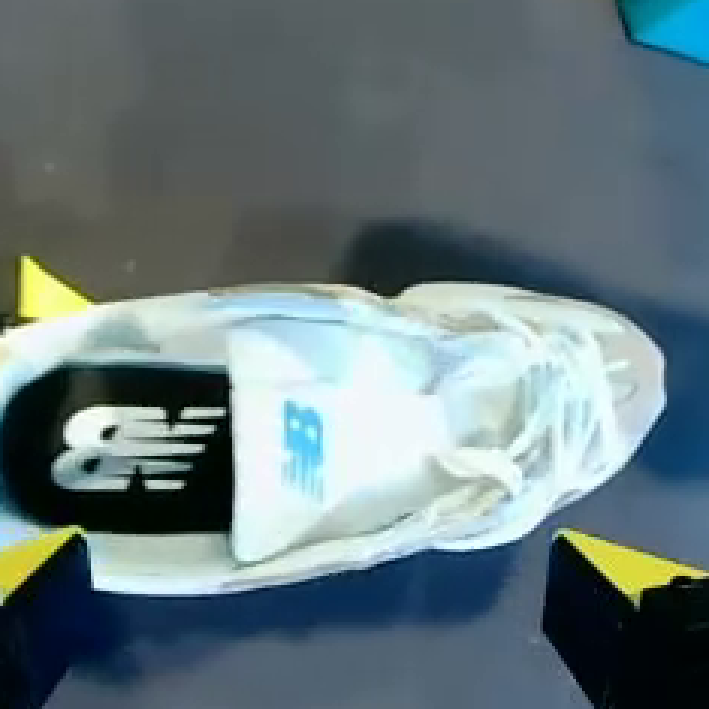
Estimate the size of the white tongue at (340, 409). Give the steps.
True size ≈ 5.7 cm
Edges: (339, 325), (343, 534)
Size in pixels = √((343 − 339)² + (534 − 325)²) = 209 px
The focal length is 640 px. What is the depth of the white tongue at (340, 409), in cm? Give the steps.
Depth = focal length × true size ÷ size in pixels = 640 × 5.7 ÷ 209 = 17.5 cm
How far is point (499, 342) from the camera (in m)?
0.190
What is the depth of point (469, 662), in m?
0.273
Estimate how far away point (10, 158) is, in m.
0.243
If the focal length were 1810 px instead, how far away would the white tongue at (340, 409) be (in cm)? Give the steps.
Depth = focal length × true size ÷ size in pixels = 1810 × 5.7 ÷ 209 = 49.4 cm
